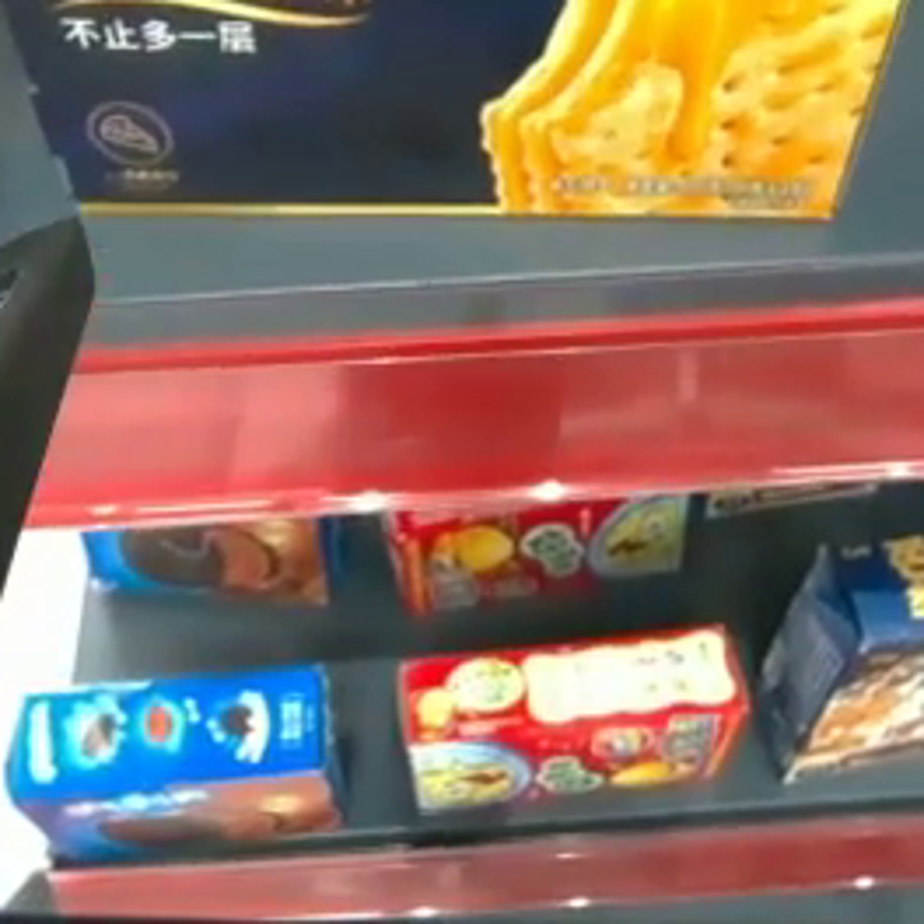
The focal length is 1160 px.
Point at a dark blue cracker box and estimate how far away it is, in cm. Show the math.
Location: (159, 764)
Opposite edges: (8, 781), (332, 751)
Size in pixels = √((332 - 8)² + (781 - 751)²) = 325 px
True size ≈ 14.0 cm
Depth = focal length × true size / size in pixels = 1160 × 14.0 / 325 = 50.0 cm
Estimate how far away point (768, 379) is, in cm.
24.2
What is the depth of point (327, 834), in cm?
54.9
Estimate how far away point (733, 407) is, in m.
0.245
